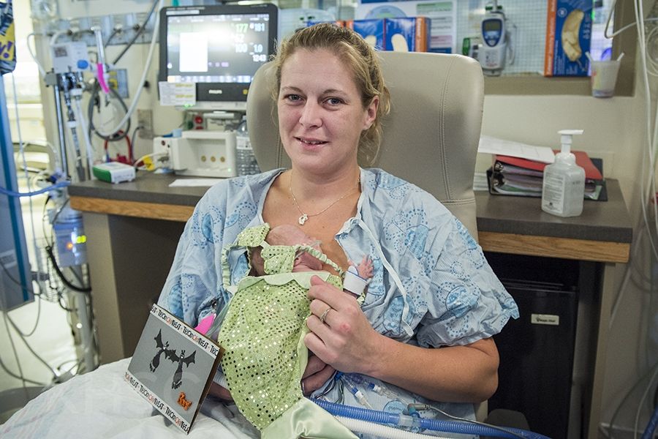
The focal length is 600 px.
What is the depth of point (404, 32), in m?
2.125
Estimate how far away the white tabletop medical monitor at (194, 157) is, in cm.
221.7
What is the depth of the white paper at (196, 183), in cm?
202.9
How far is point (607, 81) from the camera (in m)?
1.891
